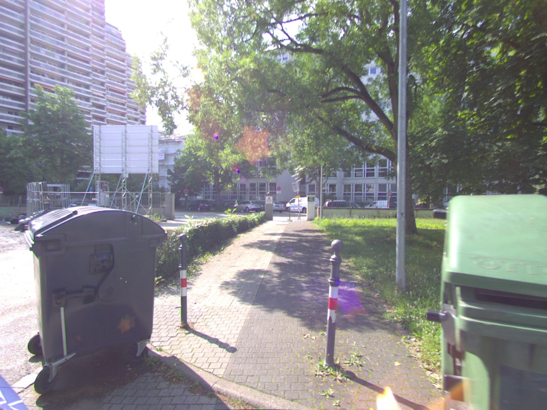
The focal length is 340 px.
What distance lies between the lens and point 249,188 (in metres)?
54.4

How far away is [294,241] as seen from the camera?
13737mm

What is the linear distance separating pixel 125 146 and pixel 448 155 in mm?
20725

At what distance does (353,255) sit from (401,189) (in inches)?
1787

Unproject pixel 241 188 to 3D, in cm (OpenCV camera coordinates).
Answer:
(-528, -269, 5526)

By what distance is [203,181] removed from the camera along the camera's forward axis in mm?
42510

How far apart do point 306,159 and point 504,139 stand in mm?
8924

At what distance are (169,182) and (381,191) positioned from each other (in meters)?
36.3

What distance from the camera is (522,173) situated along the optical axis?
39.8 feet

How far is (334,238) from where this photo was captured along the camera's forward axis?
1566 cm

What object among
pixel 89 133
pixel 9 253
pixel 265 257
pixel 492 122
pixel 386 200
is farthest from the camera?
pixel 386 200

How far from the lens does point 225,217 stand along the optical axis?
1771 inches

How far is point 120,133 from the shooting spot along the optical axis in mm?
24505

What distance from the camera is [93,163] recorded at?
2976cm

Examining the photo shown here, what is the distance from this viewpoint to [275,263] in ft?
26.7

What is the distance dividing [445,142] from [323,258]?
33.2 feet

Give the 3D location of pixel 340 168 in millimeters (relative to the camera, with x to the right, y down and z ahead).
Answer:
(3696, -1956, 19041)

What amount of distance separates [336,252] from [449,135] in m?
9.85

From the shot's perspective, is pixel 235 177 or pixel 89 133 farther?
pixel 235 177

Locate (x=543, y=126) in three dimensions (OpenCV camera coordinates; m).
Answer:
(9.57, -2.70, 12.54)

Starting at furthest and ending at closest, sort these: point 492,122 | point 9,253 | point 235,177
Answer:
1. point 235,177
2. point 492,122
3. point 9,253

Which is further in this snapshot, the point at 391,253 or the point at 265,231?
the point at 265,231

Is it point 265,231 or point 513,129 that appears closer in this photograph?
point 513,129
